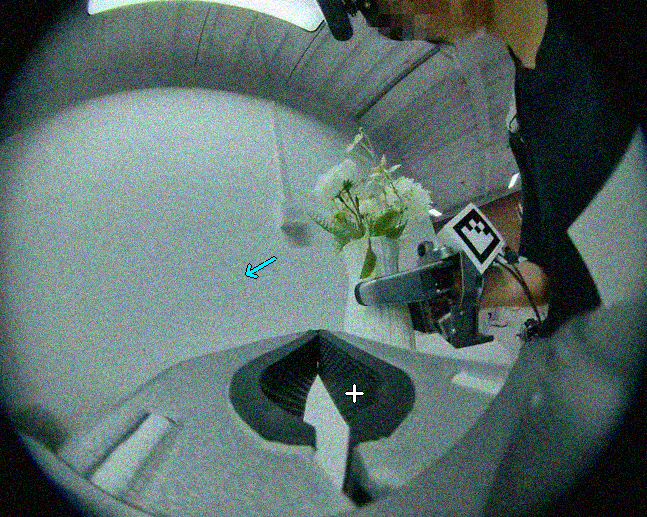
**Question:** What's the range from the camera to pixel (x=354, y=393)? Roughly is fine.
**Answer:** 5 cm

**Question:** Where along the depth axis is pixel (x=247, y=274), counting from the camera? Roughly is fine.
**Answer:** 31 cm

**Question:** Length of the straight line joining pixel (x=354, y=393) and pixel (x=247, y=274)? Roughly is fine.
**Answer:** 31 cm

